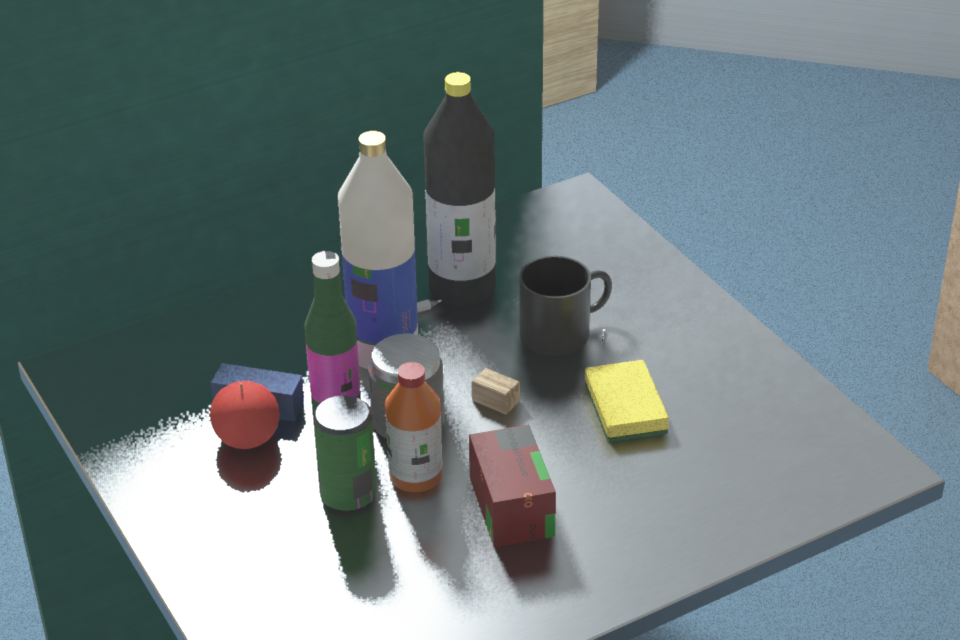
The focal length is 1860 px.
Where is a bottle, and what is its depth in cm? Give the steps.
Location: (330, 336)
Edge pixels: (305, 335), (356, 331)
Span in the image = √((356 − 305)² + (335 − 331)²) = 51 px
Physical span ≈ 5.8 cm
Distance = focal length × physical span / span in the image = 1860 × 5.8 / 51 = 211.5 cm
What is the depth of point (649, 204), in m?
4.162
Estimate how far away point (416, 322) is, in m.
2.299
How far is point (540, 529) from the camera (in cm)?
205.4
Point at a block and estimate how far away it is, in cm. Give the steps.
Location: (495, 391)
Edge pixels: (472, 381), (519, 400)
Span in the image = √((519 − 472)² + (400 − 381)²) = 51 px
Physical span ≈ 6.1 cm
Distance = focal length × physical span / span in the image = 1860 × 6.1 / 51 = 222.5 cm
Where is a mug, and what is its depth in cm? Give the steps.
Location: (557, 304)
Edge pixels: (565, 257), (565, 354)
Span in the image = 354 − 257 = 97 px
Physical span ≈ 12.4 cm
Distance = focal length × physical span / span in the image = 1860 × 12.4 / 97 = 237.8 cm
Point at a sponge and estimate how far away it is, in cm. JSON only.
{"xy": [626, 401], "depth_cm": 221.2}
